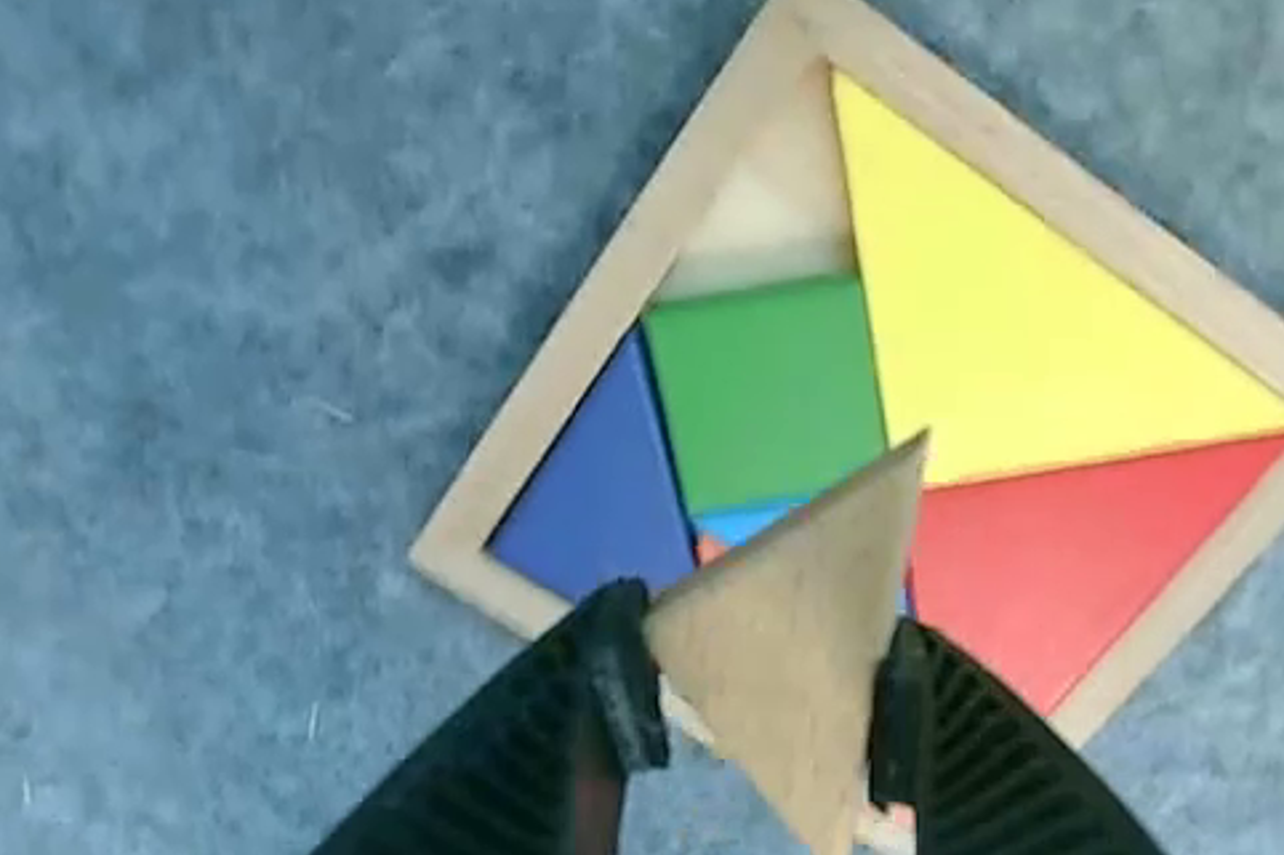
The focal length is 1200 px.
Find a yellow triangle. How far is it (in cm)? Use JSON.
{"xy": [1034, 363], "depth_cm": 19.5}
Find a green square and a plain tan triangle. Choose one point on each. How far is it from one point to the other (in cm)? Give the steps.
Green square: pixel (768, 379), depth ≈ 19.6 cm
Plain tan triangle: pixel (773, 637), depth ≈ 11.8 cm
Gap in the image plane ≈ 2.8 cm
Depth gap = 19.6 - 11.8 = 7.8 cm
Distance = sqrt(gap in the image plane^2 + depth gap^2) = sqrt(2.8^2 + 7.8^2) = 8.3 cm
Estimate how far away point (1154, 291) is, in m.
0.19
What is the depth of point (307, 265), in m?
0.20
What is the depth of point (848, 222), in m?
0.19
